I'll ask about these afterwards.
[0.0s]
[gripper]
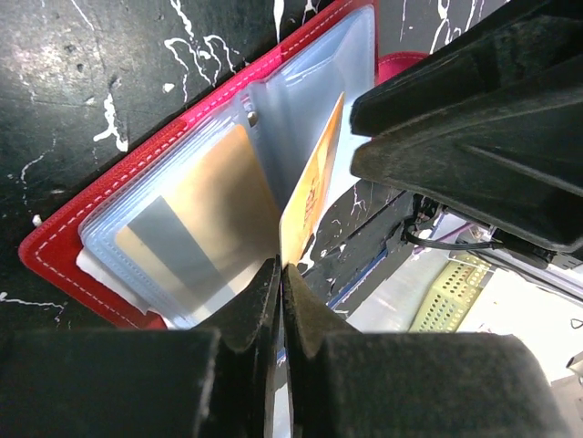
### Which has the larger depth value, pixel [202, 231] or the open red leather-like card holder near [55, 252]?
Pixel [202, 231]

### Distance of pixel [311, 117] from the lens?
14.3 cm

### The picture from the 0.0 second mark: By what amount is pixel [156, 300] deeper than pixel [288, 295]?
2.2 cm

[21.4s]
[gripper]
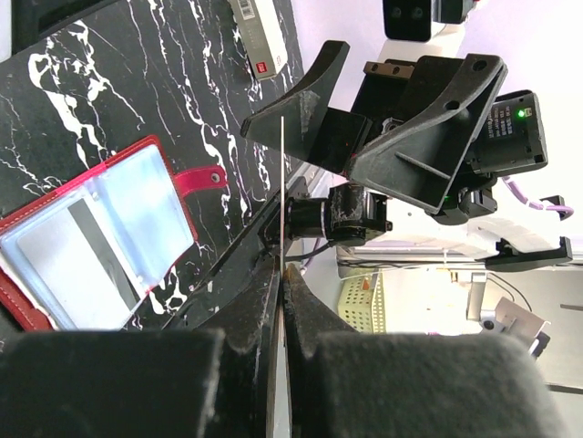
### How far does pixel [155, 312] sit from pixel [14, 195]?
13.9 cm

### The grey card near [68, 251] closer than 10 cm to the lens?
No

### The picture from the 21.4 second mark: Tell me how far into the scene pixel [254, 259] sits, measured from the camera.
46.3 cm

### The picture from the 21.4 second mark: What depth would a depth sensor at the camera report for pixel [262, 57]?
45.8 cm

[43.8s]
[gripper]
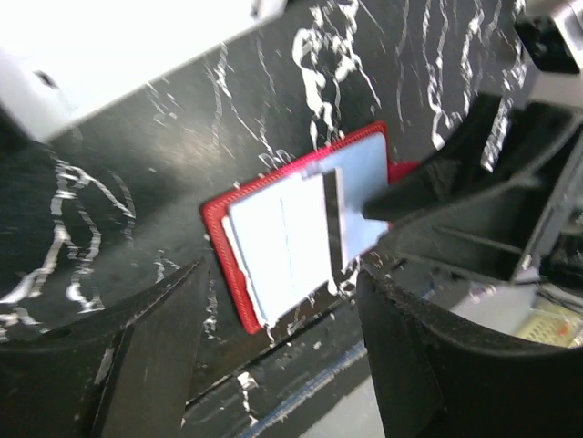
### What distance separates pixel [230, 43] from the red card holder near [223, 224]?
9.9 cm

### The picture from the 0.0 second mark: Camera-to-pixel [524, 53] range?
11.7 cm

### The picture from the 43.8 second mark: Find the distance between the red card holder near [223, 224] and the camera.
21.1 cm

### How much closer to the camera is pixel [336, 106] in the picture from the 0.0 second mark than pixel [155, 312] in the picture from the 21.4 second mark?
15.2 cm

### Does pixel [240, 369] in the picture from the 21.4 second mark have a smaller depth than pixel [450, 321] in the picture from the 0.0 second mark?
Yes

